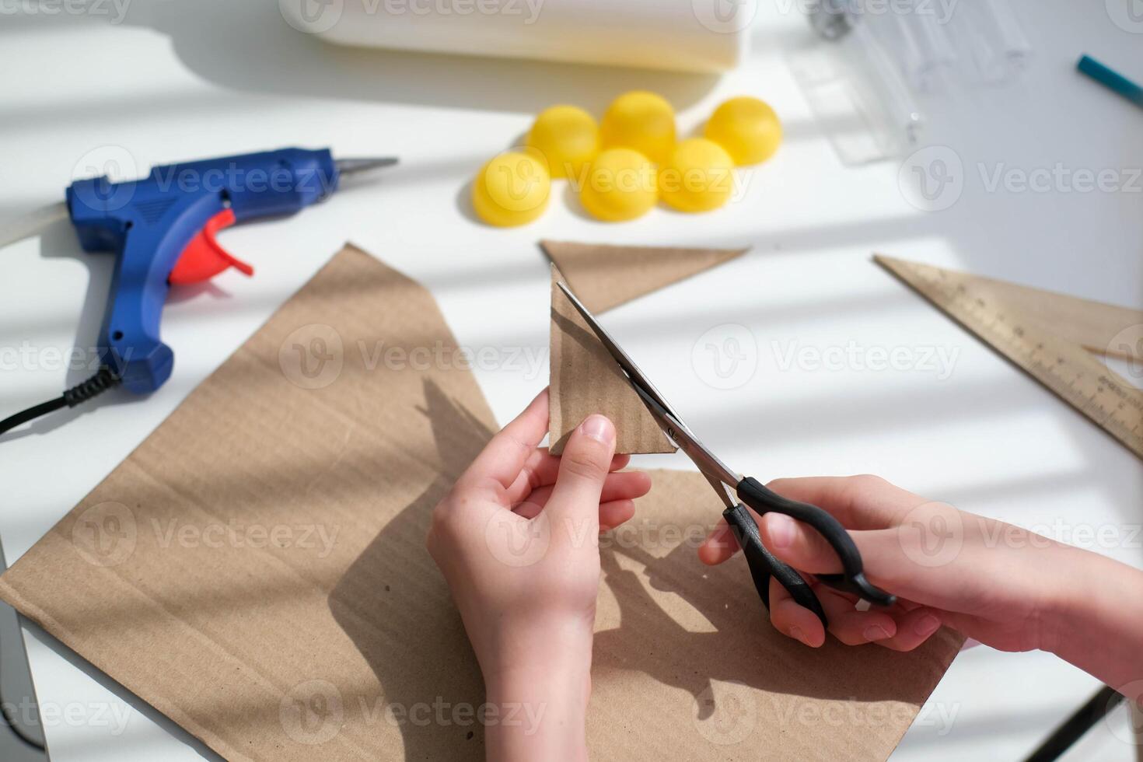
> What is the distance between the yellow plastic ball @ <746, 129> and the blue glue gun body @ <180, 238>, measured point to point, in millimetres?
Approximately 252 mm.
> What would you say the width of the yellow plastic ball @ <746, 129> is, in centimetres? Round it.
About 3 cm.
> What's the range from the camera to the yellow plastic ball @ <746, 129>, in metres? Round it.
Maybe 0.59 m.
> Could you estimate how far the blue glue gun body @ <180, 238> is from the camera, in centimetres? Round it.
I'd estimate 56 cm.
